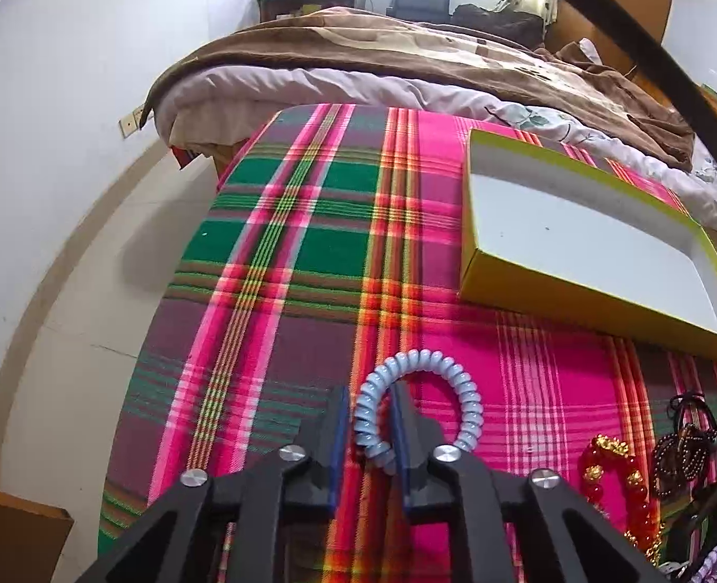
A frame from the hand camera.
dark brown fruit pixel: Not visible.
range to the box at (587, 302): 13 cm.
